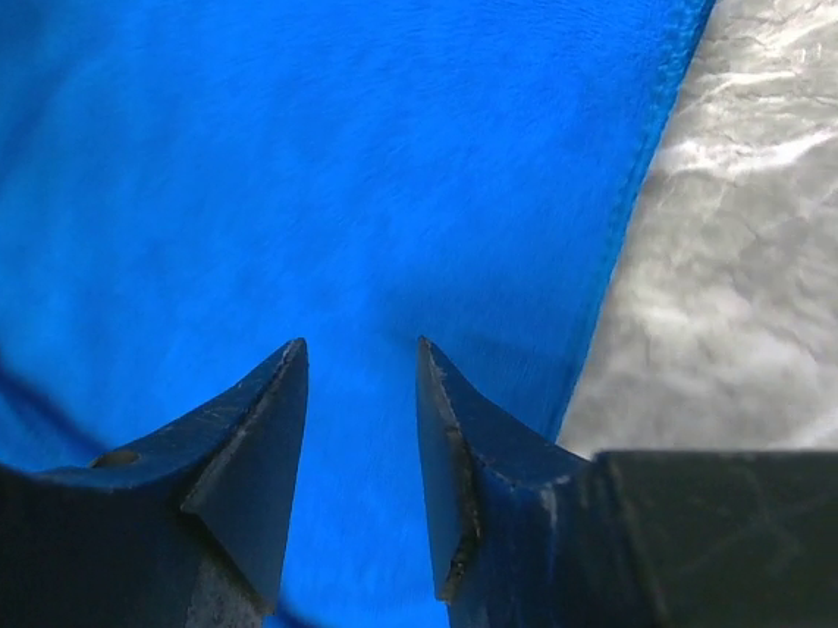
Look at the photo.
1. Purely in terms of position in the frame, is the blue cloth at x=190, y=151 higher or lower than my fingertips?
The blue cloth at x=190, y=151 is higher in the frame.
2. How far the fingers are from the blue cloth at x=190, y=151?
Something like 9.3cm.
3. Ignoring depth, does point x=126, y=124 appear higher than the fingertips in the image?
Yes.
